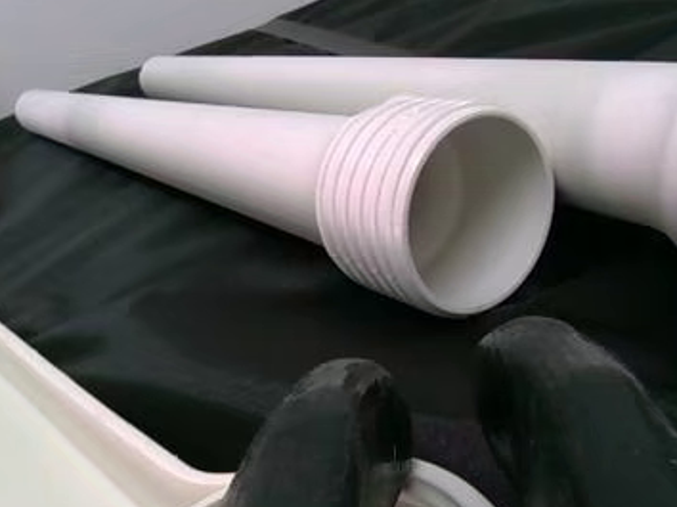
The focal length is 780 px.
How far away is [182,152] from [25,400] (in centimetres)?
12.3

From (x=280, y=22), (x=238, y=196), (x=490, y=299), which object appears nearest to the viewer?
(x=490, y=299)

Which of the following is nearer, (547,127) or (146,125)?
(547,127)

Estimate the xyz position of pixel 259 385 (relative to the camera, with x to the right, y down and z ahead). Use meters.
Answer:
(-0.021, 0.036, 0.211)

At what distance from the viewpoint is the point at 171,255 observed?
12.26 inches

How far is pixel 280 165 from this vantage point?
253mm

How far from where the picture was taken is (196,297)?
10.78 inches

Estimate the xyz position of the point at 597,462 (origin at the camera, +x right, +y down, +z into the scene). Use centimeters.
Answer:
(2.1, 1.7, 6.1)

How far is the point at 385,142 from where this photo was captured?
0.658ft

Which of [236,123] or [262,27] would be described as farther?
[262,27]

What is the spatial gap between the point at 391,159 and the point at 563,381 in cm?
13.0

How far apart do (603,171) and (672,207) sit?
22mm

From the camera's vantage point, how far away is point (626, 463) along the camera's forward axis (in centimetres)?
6.0

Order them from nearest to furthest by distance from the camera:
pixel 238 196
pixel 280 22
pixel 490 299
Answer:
pixel 490 299 → pixel 238 196 → pixel 280 22

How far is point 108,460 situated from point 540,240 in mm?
121

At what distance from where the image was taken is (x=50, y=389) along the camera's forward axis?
8.40 inches

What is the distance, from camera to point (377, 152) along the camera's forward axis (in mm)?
200

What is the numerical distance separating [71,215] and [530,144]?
25.8 centimetres

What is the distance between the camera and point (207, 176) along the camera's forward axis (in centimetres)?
30.6

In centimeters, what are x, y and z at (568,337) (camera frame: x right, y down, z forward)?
(2.5, 0.9, 8.3)

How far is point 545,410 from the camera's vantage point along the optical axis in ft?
0.227

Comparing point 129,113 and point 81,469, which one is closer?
point 81,469

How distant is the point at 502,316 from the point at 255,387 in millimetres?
69
